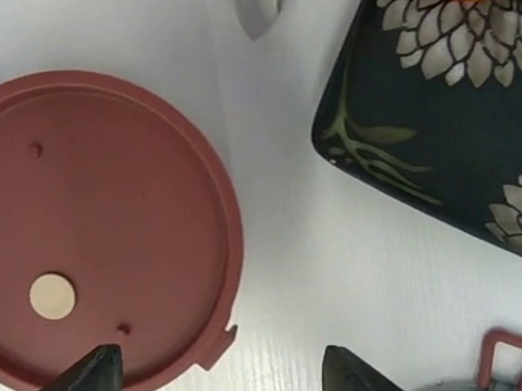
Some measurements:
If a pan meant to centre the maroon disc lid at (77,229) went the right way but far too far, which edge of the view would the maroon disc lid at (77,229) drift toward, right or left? right
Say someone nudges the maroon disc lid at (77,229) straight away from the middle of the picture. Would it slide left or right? left
